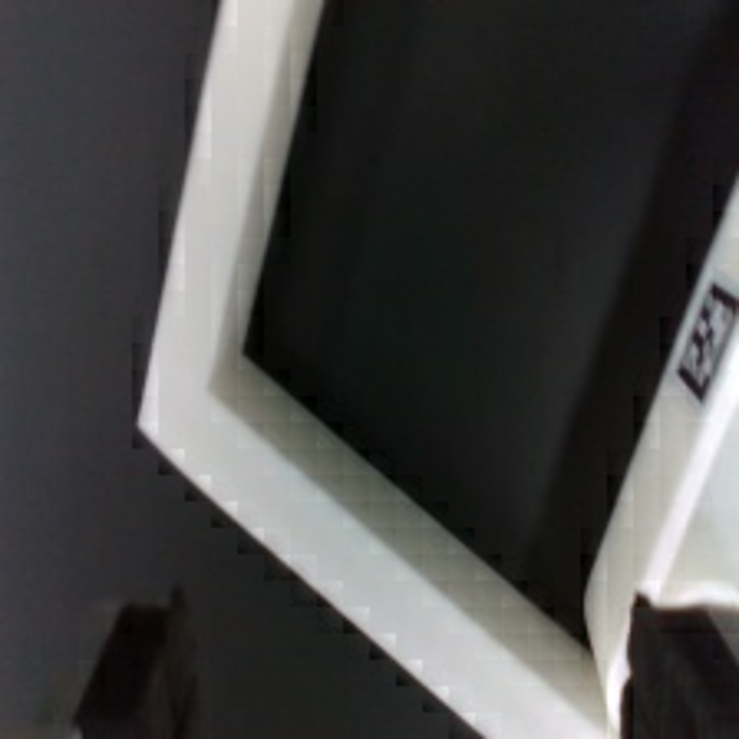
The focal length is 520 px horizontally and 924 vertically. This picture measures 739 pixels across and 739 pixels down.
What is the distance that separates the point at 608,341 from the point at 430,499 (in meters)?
0.072

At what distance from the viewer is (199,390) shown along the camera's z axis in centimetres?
18.1

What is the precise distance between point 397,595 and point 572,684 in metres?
0.064

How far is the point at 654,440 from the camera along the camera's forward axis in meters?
0.177

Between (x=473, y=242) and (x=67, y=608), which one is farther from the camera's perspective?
(x=67, y=608)

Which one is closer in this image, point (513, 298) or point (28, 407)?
point (513, 298)

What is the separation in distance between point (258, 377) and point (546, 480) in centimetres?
11.0

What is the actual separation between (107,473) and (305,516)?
9.7 centimetres

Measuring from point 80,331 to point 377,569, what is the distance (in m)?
0.134

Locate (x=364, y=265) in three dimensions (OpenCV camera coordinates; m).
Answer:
(-0.004, -0.020, 0.193)

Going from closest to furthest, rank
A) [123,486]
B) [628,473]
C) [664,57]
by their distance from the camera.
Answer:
[664,57], [628,473], [123,486]

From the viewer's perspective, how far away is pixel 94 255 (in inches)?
8.19

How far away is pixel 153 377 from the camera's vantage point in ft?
0.596

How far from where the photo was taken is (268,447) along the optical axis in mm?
182

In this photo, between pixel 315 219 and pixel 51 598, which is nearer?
pixel 315 219

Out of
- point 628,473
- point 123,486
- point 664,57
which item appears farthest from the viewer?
point 123,486

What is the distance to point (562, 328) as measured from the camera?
7.28 inches

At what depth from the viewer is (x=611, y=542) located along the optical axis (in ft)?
0.616

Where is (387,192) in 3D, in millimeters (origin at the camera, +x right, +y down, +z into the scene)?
(5, -35, 188)

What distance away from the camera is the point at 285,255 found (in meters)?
0.197

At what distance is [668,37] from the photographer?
0.167m

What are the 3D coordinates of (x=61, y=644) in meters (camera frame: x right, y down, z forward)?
(-0.143, 0.072, 0.238)

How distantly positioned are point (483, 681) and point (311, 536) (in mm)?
66
